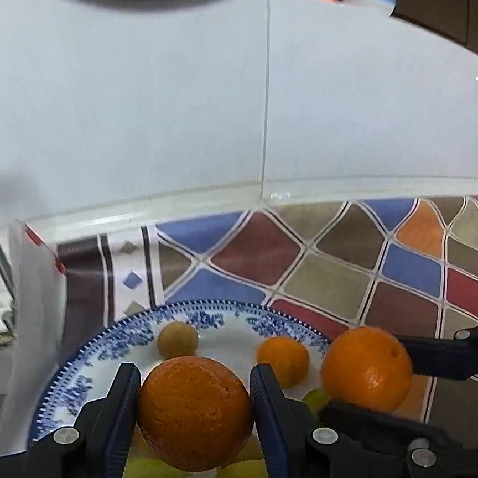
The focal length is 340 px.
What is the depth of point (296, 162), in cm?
31.1
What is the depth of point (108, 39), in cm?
20.2
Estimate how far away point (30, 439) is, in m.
0.176
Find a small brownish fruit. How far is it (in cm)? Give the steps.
Position in the image: (177, 340)
Endpoints: (156, 343), (198, 335)
Apparent span = √((198 - 156)² + (343 - 335)²) = 43 px
True span ≈ 3.0 cm
Depth = focal length × true span / apparent span = 340 × 3.0 / 43 = 23.7 cm
